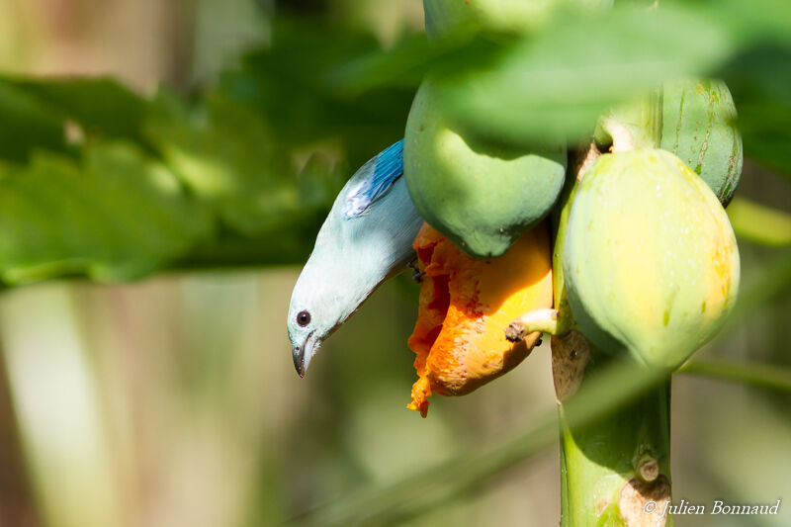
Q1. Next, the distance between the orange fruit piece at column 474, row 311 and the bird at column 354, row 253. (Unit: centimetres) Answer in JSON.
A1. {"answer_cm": 15.9}

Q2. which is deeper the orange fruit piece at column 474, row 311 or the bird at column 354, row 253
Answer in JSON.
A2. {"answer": "bird"}

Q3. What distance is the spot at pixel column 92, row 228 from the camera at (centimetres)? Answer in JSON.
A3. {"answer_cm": 106.5}

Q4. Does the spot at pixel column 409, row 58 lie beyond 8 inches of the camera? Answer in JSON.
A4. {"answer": true}

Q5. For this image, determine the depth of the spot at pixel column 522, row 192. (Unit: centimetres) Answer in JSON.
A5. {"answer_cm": 59.6}

